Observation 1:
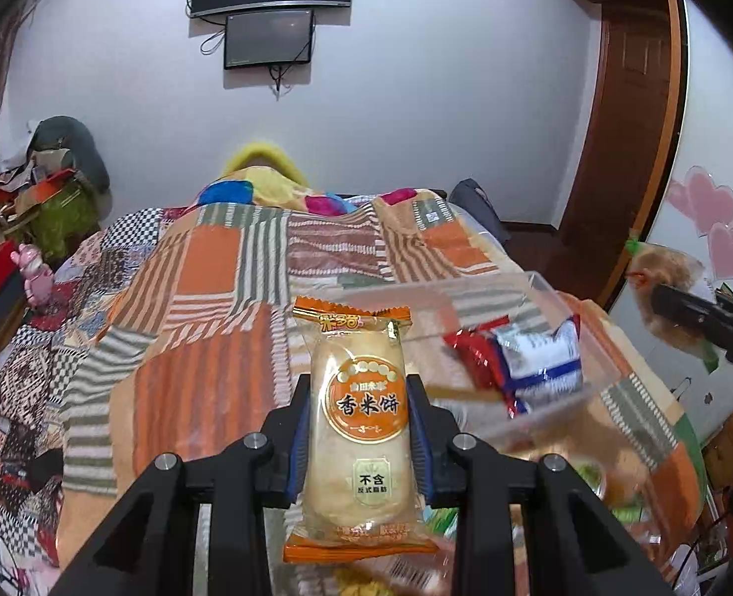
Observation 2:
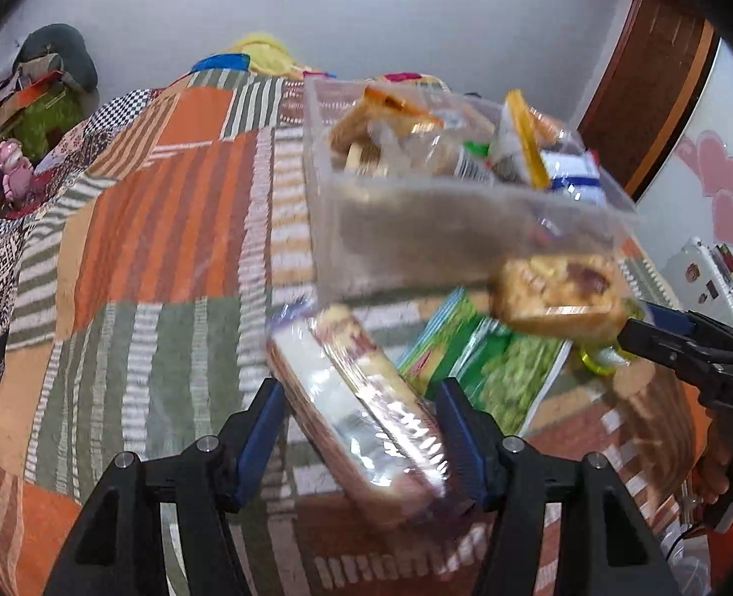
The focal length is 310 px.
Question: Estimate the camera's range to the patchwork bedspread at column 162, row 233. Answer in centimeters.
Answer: 18.1

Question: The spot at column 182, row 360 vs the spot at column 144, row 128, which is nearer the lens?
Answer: spot at column 182, row 360

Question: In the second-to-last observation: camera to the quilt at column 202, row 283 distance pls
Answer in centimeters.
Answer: 49.7

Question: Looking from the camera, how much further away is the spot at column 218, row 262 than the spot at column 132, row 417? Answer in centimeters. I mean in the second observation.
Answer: 6.5

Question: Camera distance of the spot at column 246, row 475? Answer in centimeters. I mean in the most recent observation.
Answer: 6.8

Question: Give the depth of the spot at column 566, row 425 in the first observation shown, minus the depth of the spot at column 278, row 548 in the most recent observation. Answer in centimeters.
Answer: 14.0

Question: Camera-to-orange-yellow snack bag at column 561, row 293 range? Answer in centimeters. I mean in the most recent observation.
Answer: 13.4

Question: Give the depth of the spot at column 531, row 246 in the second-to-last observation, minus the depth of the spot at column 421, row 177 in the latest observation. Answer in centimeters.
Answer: 178.5

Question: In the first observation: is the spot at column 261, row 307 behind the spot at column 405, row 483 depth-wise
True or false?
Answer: True.

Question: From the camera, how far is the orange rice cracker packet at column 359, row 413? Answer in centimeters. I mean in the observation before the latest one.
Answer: 9.4

